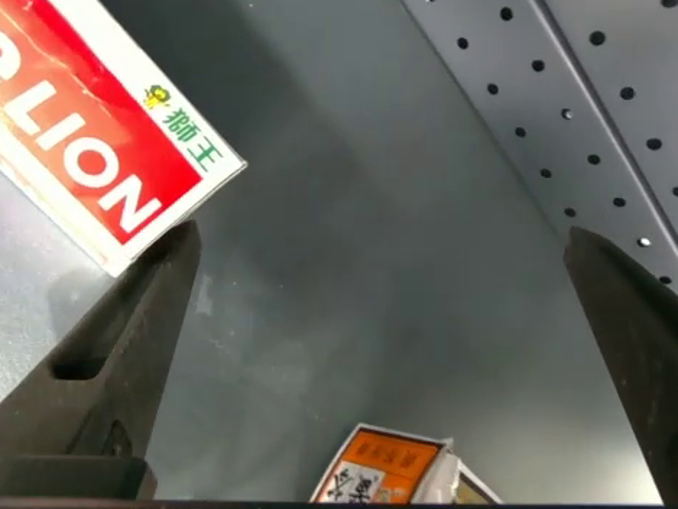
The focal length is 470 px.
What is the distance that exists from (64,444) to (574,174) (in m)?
0.216

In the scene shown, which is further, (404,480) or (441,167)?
(441,167)

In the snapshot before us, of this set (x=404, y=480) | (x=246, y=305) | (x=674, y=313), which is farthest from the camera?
(x=246, y=305)

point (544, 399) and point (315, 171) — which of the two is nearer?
point (315, 171)

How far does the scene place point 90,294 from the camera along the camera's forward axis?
132mm

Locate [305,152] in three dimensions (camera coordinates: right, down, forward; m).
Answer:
(-0.013, -0.038, 0.177)

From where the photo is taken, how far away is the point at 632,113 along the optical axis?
17.9cm

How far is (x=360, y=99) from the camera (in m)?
0.191

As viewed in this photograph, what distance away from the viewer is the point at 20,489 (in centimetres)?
5.7

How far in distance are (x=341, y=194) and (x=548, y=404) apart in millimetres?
145

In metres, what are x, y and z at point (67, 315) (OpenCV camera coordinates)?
(-0.074, 0.017, 0.129)

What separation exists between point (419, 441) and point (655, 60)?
15.4 cm

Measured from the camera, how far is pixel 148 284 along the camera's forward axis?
0.097m

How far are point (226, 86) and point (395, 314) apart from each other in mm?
105

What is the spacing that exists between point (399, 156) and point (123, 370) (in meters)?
0.145

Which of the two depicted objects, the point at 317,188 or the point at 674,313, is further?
the point at 317,188

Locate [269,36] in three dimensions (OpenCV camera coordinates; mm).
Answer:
(-26, -81, 176)

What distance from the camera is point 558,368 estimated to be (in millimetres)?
231

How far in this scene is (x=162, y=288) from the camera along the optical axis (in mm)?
99

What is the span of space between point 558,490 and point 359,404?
12.5 centimetres

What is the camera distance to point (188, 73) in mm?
161

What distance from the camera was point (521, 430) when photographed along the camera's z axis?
21.5cm

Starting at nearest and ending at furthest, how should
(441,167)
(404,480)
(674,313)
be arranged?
(674,313) → (404,480) → (441,167)
